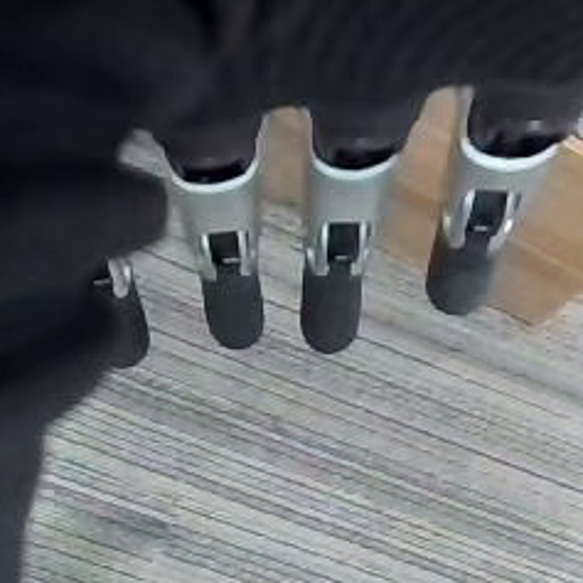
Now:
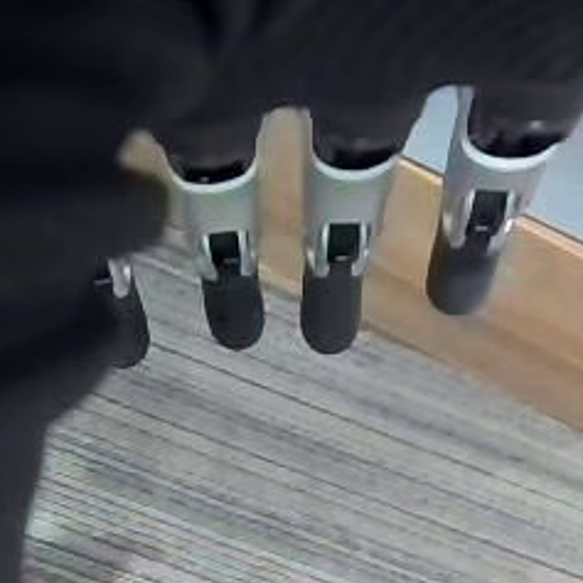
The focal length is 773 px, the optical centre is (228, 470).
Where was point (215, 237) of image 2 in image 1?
on the gripper
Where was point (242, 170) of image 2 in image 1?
on the gripper
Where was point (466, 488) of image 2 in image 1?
[405, 378]
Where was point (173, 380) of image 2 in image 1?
hidden
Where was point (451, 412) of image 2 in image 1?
[392, 302]
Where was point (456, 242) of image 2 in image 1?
on the gripper
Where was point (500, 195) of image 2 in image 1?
on the gripper
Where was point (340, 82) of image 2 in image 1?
on the gripper
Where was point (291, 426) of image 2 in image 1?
hidden
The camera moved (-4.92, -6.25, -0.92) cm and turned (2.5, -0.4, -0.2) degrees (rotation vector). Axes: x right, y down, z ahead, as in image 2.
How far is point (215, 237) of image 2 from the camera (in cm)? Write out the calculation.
Match in image 1: it moves with the camera, so can't triangulate
Depth by eye ≈ 15.7 cm
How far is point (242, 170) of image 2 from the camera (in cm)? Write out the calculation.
Match in image 1: it moves with the camera, so can't triangulate
Depth by eye ≈ 14.1 cm
